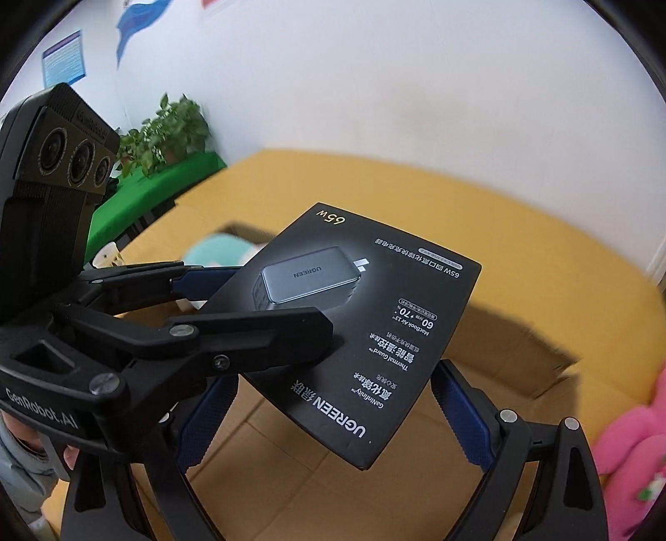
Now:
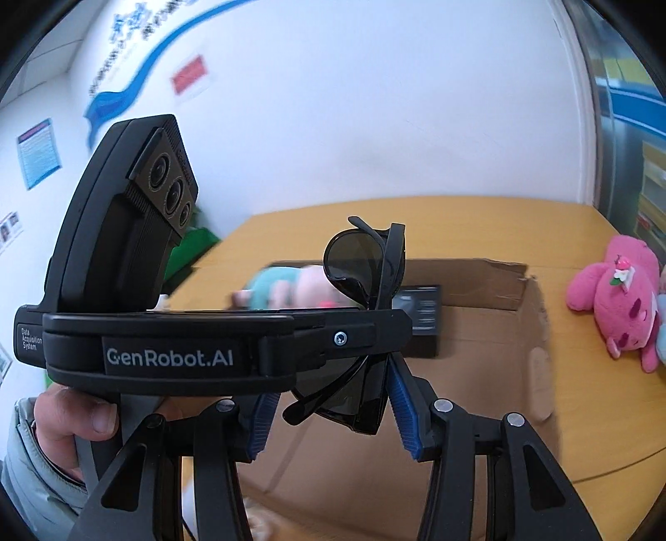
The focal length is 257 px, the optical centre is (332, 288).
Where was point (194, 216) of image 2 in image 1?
[204, 139]
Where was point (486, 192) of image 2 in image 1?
[550, 207]
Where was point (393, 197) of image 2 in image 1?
[433, 169]
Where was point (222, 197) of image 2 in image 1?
[236, 122]
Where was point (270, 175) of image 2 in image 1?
[290, 107]
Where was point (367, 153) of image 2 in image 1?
[413, 105]
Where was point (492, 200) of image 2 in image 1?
[555, 221]
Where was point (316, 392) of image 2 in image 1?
moved
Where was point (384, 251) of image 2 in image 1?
moved
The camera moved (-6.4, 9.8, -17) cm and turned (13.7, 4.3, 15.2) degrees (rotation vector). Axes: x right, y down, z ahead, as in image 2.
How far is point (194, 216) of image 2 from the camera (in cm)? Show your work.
In image 1: (204, 139)
Lens distortion: too large to triangulate
Depth by eye ≈ 113.5 cm
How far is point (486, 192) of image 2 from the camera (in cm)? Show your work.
In image 1: (550, 207)
Lens distortion: too large to triangulate
Depth by eye ≈ 66.8 cm
